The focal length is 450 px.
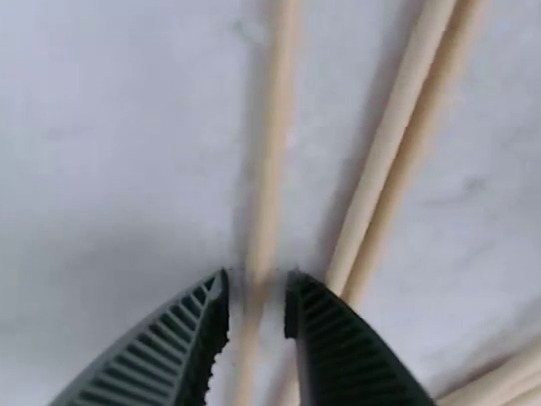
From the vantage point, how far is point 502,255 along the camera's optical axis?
12.6cm

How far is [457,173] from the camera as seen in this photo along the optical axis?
116 millimetres

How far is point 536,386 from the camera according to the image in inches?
5.61

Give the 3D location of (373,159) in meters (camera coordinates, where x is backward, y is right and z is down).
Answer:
(-0.112, 0.025, -0.011)

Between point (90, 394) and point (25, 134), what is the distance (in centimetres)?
6.2

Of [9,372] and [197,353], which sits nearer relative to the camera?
[197,353]

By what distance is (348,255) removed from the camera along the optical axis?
0.398 feet

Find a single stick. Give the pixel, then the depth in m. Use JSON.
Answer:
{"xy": [275, 117], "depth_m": 0.106}

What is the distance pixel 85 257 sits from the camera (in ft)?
0.40

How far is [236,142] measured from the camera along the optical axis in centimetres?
11.0

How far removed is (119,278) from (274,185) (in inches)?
2.02

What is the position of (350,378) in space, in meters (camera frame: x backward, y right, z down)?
(-0.090, 0.016, 0.035)

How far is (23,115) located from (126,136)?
0.078 ft

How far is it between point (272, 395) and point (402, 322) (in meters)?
0.05

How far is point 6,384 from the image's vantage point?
0.14 meters

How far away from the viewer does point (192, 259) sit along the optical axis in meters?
0.12
